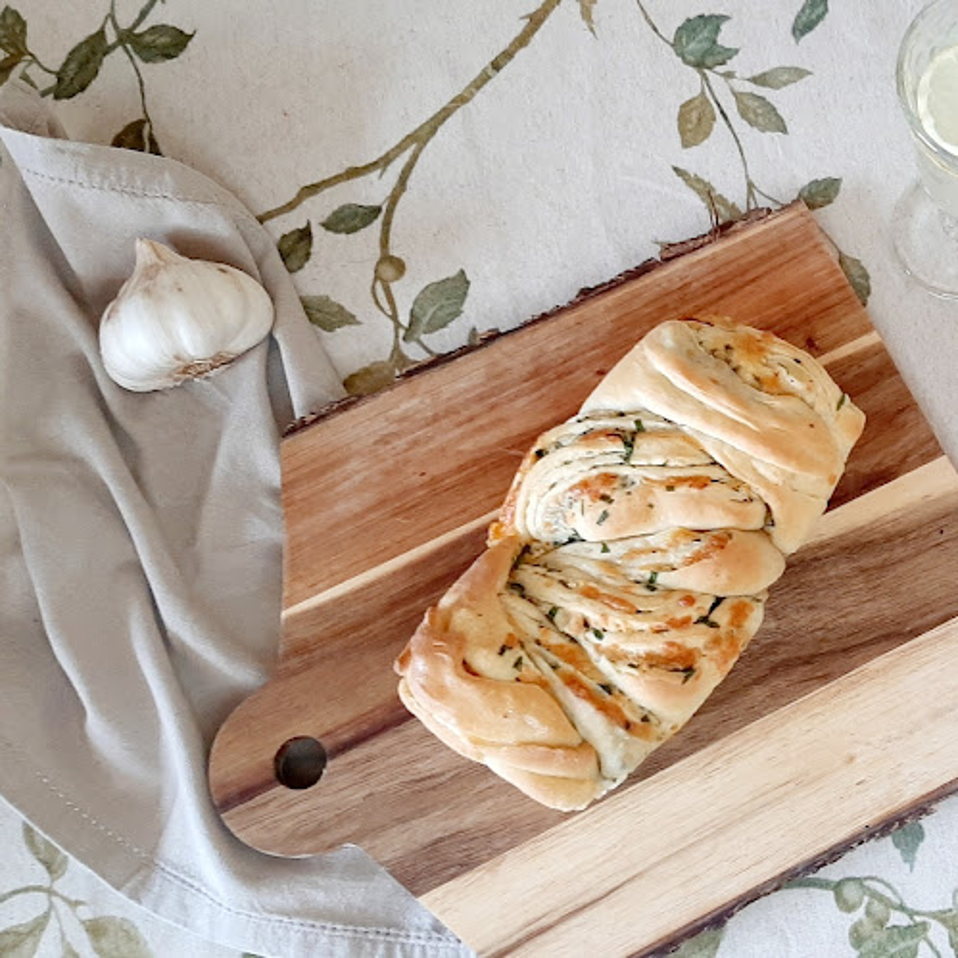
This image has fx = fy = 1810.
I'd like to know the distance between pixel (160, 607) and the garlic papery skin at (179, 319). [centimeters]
11.6 cm

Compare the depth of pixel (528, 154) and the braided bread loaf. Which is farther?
pixel (528, 154)

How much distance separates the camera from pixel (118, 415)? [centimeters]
74.7 cm

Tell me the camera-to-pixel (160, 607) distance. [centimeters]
73.0 cm

